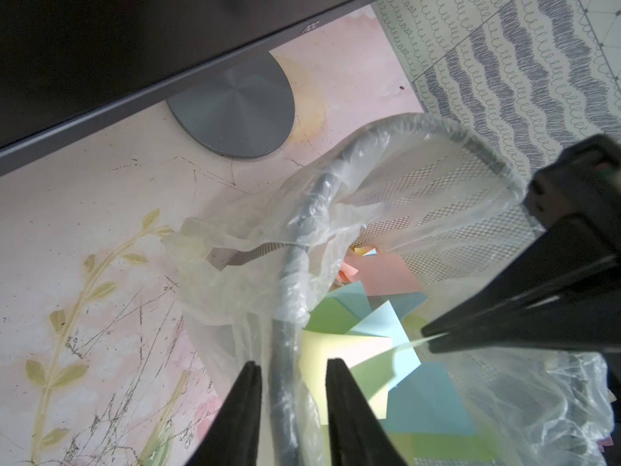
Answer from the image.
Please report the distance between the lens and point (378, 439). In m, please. Somewhere near 0.063 m.
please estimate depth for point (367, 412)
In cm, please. Roughly 7.1 cm.
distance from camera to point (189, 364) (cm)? It's about 30.0 cm away.
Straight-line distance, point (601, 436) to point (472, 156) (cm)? It's about 17.9 cm.
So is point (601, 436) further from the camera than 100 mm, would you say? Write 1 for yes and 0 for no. 1
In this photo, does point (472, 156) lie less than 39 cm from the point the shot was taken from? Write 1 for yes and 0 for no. 1
